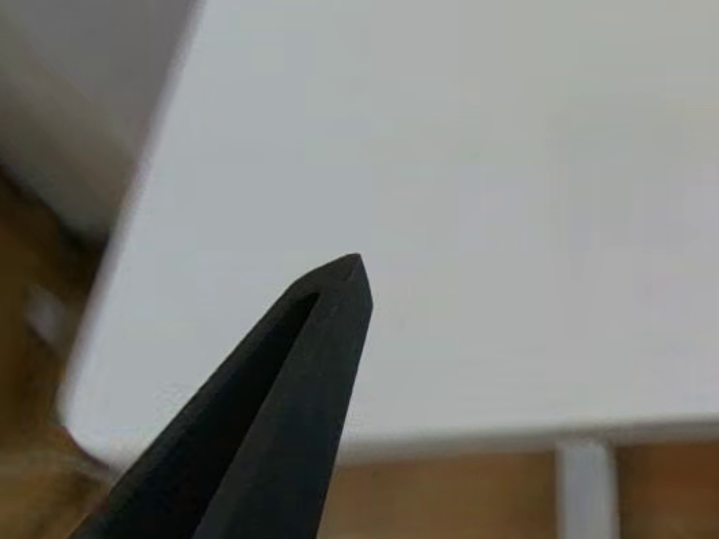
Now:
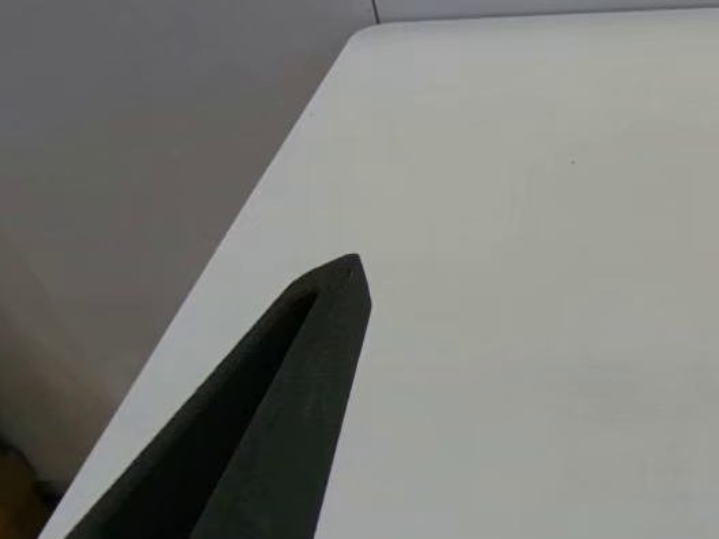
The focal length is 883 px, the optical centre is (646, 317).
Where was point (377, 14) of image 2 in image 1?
out of view
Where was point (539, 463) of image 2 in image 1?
[544, 172]
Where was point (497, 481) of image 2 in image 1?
[507, 190]
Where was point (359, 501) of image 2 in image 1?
[387, 215]
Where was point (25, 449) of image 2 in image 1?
[41, 194]
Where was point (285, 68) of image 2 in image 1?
out of view
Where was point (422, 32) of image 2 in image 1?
out of view
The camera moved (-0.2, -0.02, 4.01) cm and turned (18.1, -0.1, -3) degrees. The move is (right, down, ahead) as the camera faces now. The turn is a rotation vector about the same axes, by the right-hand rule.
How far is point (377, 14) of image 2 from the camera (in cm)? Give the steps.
Same point in image 1: out of view, so can't triangulate
Depth by eye: about 70.5 cm
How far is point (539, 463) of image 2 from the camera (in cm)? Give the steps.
Same point in image 1: (544, 172)
Lens distortion: small
With the camera's turn undone = (544, 172) rotated by (-18.1, 0.1, 3) degrees = (546, 448)
Parallax in y = 448 - 463 = -15 px
Pixels from centre = 448 - 317 = 131 px
Depth = (focal length * move down - pixels from centre * move ahead) / parallax = (883 * (-0.02) - 131 * 4.01) / (-15) = (-17.66 - 525.31) / (-15) = -542.97 / (-15) = 36.2 cm
